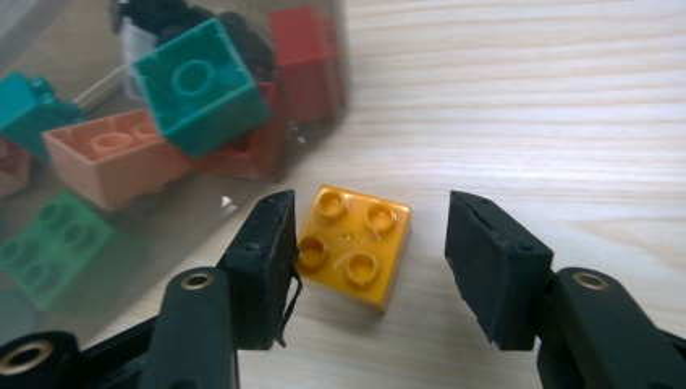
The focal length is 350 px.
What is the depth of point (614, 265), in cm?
11.0
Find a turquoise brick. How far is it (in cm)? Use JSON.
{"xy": [207, 106], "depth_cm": 10.3}
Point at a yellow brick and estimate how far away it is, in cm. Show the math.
Position in the image: (356, 229)
Edges: (301, 231), (399, 259)
Apparent span = sqrt((399 - 301)^2 + (259 - 231)^2) = 102 px
Physical span ≈ 2.9 cm
Depth = focal length * physical span / apparent span = 350 * 2.9 / 102 = 10.0 cm
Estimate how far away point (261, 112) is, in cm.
11.5
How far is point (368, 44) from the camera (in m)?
0.174
